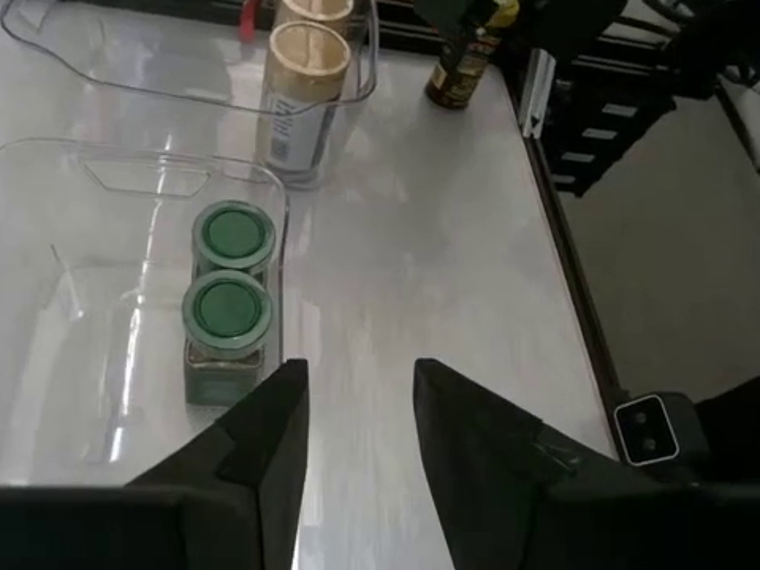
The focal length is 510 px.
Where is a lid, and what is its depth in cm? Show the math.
Position in the image: (225, 306)
Edge pixels: (182, 314), (271, 314)
Apparent size = 271 - 182 = 89 px
Physical size: about 4.3 cm
Depth = focal length * physical size / apparent size = 510 * 4.3 / 89 = 24.6 cm
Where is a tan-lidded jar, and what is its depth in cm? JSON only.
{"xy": [309, 49], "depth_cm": 36.1}
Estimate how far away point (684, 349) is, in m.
1.552
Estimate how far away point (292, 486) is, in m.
0.080
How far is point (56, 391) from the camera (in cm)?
32.5
